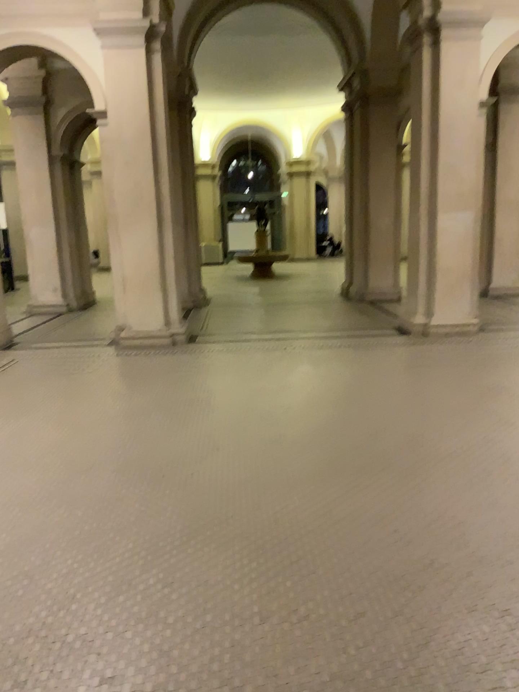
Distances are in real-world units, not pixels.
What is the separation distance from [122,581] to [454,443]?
261 centimetres

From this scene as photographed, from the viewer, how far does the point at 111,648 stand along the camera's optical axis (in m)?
2.22

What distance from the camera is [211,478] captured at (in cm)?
373

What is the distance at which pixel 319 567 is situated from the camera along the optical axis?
106 inches

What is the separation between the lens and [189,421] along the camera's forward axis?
4.78 metres

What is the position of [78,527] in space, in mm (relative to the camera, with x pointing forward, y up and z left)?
(3152, -1037, 989)

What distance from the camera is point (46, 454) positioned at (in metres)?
4.21

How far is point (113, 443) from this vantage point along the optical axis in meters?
4.37

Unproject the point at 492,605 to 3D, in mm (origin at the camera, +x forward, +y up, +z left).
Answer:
(2406, -1121, -980)

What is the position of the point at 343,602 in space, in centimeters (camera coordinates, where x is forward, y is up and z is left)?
(244, -113, -36)

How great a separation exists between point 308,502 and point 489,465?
4.37 feet

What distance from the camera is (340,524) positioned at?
310cm

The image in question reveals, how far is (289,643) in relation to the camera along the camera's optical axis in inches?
87.6

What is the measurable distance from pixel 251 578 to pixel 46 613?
0.89 meters

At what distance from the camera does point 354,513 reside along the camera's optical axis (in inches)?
127

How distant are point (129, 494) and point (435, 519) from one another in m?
1.80
